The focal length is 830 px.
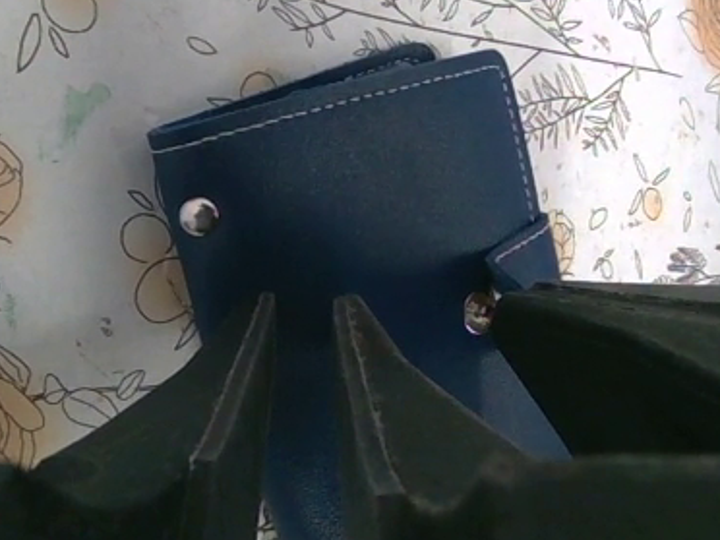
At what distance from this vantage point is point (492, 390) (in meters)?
0.176

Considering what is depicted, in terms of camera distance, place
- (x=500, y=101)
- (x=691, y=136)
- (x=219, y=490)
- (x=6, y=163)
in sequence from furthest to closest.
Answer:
(x=691, y=136)
(x=500, y=101)
(x=6, y=163)
(x=219, y=490)

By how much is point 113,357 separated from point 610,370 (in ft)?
0.268

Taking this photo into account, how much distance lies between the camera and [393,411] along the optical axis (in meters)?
0.093

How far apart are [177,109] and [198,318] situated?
38 mm

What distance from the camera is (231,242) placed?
14.4 cm

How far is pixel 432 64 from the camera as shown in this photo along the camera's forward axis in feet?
0.538

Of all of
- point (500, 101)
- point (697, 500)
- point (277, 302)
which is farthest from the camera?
point (500, 101)

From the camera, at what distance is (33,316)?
5.24 inches

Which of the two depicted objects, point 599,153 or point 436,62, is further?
point 599,153

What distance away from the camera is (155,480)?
0.071 meters

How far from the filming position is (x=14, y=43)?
0.129 metres

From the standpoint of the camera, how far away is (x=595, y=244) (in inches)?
8.85

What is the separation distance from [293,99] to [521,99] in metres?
0.078

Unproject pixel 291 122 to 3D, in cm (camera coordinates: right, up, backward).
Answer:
(-1.3, 2.7, -14.8)

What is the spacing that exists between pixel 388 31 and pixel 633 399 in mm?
93

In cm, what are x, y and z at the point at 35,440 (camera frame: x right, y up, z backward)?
(-5.3, -2.7, -13.4)

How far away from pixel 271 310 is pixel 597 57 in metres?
0.133

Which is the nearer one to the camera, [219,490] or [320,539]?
[219,490]

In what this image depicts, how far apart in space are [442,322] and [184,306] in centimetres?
5.1

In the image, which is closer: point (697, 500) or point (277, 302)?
point (697, 500)

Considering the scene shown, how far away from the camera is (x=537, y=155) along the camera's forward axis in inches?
8.23

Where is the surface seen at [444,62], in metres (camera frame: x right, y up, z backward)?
(0.017, 0.042, -0.165)
